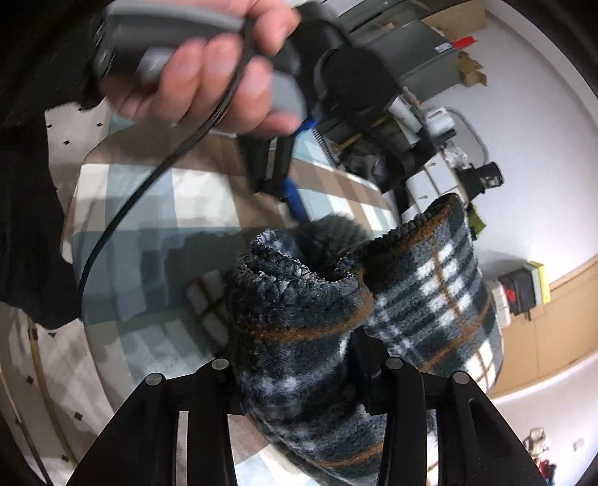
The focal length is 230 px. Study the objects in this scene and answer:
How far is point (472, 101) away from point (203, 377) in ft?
7.15

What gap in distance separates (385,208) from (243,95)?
1.771ft

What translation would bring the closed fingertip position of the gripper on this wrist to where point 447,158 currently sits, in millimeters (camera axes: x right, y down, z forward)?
(902, -654, 1033)

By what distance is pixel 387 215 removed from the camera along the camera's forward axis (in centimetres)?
54.5

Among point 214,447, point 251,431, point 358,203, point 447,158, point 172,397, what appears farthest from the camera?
point 447,158

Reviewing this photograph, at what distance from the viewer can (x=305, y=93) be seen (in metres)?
0.09

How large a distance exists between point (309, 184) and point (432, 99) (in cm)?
189.6

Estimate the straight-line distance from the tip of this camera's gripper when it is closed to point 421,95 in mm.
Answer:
1970

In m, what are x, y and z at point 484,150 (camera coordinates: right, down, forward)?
(1.362, -0.807, 1.218)

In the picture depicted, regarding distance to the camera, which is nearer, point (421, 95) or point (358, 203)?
point (358, 203)

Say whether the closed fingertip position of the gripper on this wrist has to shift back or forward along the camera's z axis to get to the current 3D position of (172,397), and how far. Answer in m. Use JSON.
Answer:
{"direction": "back", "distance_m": 0.066}

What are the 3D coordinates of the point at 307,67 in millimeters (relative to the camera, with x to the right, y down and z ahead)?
(2, -99, 91)

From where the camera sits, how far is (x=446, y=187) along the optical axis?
1.16m

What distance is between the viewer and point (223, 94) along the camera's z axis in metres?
0.07

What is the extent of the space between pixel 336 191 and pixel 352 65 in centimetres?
27.8

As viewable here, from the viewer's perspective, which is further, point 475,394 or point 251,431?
point 251,431

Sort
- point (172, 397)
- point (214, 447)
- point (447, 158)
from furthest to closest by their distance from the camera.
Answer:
point (447, 158)
point (172, 397)
point (214, 447)

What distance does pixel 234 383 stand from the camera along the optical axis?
7.7 cm

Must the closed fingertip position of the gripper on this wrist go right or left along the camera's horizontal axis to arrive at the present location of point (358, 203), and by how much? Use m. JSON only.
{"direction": "right", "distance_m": 0.104}

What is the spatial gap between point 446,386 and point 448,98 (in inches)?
83.85

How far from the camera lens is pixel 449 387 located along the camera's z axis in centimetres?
6.3

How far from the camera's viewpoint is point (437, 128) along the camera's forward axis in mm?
1119

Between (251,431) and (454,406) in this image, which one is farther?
(251,431)

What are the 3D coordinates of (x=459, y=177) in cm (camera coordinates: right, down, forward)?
(96.3, -49.5, 114.9)

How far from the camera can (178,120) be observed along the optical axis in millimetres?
82

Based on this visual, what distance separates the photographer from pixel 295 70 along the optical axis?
86 mm

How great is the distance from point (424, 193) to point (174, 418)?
1.48m
